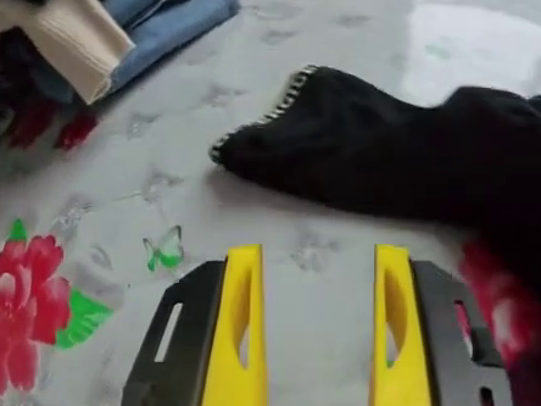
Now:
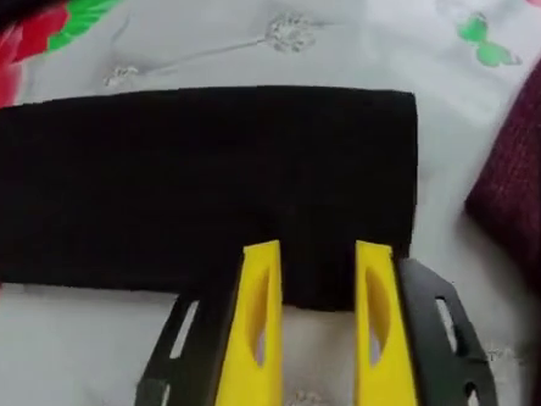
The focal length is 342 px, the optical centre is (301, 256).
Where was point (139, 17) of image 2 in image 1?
[122, 345]
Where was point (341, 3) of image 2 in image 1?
[276, 367]
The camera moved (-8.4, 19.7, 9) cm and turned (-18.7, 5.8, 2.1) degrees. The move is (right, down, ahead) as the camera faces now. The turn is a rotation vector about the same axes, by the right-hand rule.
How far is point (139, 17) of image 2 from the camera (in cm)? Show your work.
Same point in image 1: (122, 345)
Lens distortion: too large to triangulate
Depth by eye ≈ 23.2 cm
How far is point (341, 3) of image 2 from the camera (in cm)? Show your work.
Same point in image 1: (276, 367)
Lens distortion: too large to triangulate
Depth by eye ≈ 22.3 cm
